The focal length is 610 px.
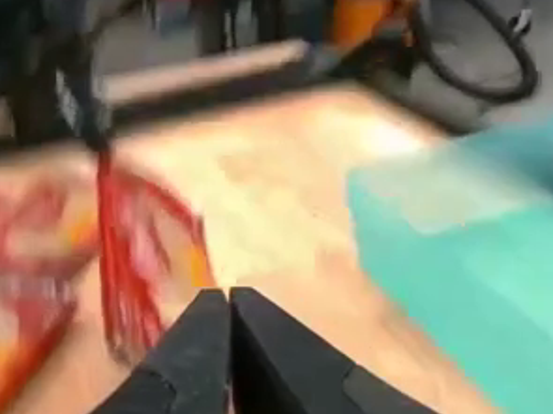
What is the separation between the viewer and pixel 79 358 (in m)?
0.352

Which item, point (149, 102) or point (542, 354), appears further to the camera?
point (149, 102)

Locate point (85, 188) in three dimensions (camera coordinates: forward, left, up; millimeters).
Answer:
(524, 172, 17)

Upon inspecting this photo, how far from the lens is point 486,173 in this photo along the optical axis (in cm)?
43.8

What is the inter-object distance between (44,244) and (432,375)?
28.6 centimetres

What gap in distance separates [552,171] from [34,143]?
1.593ft

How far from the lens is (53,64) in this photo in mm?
323

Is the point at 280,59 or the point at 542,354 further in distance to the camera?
the point at 280,59

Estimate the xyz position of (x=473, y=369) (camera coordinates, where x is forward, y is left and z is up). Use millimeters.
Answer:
(330, -98, -83)

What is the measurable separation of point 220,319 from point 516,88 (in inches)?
118.57

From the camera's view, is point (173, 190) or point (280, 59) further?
point (280, 59)

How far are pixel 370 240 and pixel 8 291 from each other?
0.241 meters

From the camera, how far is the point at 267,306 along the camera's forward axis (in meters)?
0.096

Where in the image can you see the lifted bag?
(130,250)

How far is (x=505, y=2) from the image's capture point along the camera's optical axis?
3848mm

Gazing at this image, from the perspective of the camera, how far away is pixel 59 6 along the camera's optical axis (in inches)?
12.16

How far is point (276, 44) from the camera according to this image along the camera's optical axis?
300.3 cm

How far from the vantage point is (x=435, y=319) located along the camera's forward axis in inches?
13.75
